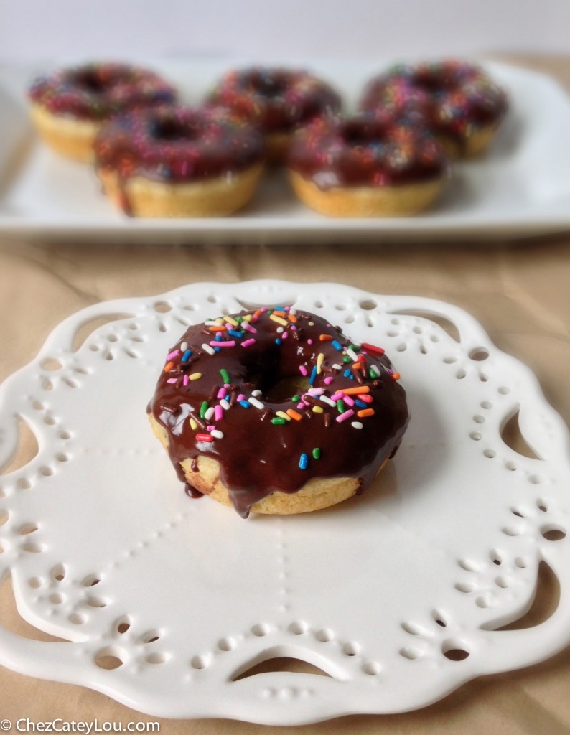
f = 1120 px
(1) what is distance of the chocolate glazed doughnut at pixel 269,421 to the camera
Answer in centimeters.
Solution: 33.8 cm
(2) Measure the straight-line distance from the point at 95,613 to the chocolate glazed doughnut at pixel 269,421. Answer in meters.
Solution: 0.076 m
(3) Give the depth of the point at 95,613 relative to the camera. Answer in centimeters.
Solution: 31.2 cm
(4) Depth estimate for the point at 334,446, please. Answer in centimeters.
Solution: 33.6 cm
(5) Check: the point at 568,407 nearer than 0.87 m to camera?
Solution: yes
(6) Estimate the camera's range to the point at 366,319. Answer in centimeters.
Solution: 41.4 cm
